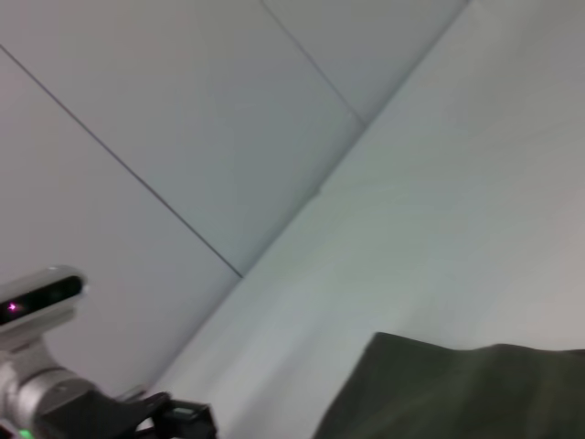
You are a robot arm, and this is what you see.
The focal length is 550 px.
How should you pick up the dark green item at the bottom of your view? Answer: Pinch an edge and lift gently
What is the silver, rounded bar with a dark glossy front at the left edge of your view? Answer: It looks like a camera mounted on a robot arm.
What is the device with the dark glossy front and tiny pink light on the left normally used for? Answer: Capturing images or sensing depth
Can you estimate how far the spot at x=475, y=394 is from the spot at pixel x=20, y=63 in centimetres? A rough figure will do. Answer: approximately 80cm
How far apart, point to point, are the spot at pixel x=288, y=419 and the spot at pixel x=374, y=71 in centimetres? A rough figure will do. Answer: approximately 77cm
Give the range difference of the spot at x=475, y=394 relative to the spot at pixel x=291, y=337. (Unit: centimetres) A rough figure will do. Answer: approximately -32cm
